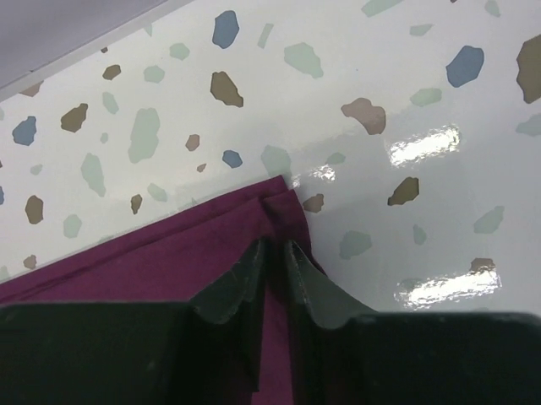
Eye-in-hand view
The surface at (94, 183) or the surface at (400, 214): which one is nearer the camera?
the surface at (400, 214)
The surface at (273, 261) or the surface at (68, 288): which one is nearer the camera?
the surface at (273, 261)
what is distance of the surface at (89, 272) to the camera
17.4 centimeters
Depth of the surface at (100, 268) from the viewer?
17.2 centimeters
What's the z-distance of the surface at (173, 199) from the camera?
16.2 centimeters
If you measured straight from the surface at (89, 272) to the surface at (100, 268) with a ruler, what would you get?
0.8 centimeters
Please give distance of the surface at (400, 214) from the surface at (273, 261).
5.8 centimeters
